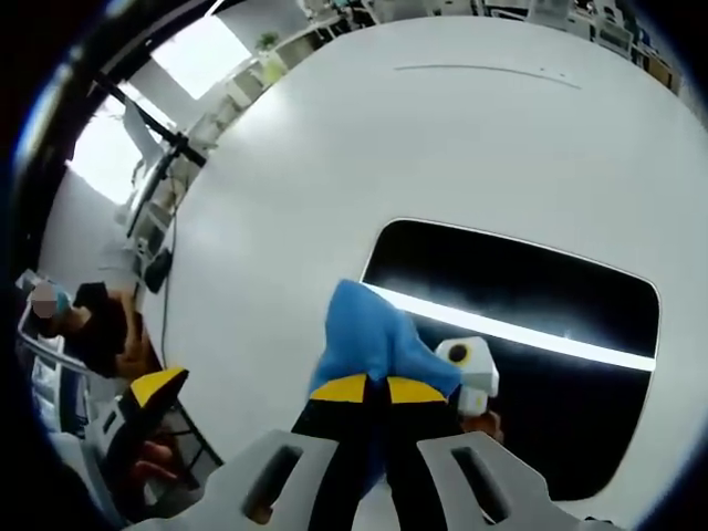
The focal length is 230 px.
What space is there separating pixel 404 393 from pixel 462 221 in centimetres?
11.8

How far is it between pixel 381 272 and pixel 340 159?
139mm

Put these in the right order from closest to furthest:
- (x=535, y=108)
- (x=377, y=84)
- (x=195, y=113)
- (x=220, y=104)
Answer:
1. (x=535, y=108)
2. (x=377, y=84)
3. (x=195, y=113)
4. (x=220, y=104)

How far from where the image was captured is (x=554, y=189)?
0.421ft

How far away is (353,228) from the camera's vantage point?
7.20 inches

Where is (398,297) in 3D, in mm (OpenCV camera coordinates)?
(20, 16, 145)

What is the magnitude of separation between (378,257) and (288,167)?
0.602 ft

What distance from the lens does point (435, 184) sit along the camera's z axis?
16.9cm

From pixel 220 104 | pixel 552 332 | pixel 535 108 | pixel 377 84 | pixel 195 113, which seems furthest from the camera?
pixel 220 104

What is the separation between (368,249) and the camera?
0.170 m

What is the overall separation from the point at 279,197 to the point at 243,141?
27.3 centimetres

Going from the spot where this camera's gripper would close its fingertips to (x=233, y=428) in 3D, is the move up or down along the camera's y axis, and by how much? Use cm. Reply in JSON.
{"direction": "down", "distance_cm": 9.8}

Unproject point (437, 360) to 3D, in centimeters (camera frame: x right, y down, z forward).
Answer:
(3.6, 4.6, 11.0)

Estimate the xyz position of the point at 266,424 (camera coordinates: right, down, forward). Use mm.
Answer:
(-85, 129, 152)

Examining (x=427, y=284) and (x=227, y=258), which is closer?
(x=427, y=284)

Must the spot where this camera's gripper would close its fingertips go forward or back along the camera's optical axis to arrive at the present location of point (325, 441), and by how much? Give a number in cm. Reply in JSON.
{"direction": "back", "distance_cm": 7.0}

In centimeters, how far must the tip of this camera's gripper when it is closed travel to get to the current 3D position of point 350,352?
2.6

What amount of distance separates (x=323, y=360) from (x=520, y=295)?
4.72 inches

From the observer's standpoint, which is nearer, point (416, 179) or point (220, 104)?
point (416, 179)

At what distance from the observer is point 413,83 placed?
23.7cm

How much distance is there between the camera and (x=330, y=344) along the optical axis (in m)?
0.123

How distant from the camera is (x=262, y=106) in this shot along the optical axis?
0.436m

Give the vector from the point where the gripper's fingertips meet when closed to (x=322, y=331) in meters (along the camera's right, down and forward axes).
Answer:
(-0.043, -0.012, 0.034)

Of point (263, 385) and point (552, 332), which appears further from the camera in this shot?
point (263, 385)

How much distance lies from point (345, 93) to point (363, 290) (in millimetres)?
331

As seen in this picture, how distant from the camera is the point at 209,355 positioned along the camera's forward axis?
202 mm

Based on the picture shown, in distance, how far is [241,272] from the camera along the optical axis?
0.722 ft
